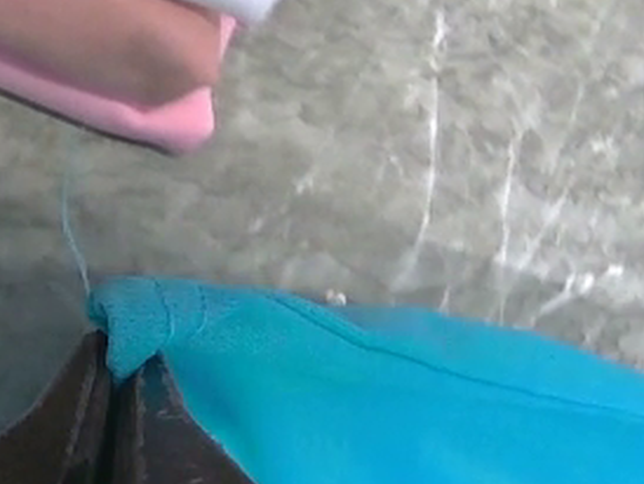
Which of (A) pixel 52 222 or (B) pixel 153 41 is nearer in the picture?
(B) pixel 153 41

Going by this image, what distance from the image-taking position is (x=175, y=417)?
0.348ft

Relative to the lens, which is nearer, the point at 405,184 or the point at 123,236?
the point at 123,236

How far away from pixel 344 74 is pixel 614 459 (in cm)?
15.7

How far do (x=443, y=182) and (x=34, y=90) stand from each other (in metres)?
0.137

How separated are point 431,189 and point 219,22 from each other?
115mm

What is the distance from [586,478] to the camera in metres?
0.314

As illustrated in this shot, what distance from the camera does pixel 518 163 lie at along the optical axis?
0.312 metres

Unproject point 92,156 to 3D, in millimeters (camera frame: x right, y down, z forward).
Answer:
(-58, -22, 227)

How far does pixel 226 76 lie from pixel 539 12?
4.64 inches

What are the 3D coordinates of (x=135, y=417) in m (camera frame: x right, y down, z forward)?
(-0.022, 0.020, 0.105)

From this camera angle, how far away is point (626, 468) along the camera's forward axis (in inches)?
12.74

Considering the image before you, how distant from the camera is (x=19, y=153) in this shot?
21.6 centimetres

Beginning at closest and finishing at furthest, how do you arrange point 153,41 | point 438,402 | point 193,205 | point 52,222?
point 153,41, point 52,222, point 193,205, point 438,402

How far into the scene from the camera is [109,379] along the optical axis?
0.390 feet

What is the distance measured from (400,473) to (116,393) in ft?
0.549

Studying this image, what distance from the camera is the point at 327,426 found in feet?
0.827

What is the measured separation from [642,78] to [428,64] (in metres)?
0.096

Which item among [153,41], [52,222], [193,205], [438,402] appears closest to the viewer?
[153,41]

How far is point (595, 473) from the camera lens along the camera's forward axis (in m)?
0.317

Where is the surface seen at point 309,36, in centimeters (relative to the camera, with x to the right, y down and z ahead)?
(-0.4, -5.8, 26.2)

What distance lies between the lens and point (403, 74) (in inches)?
11.10

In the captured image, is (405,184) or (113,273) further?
(405,184)
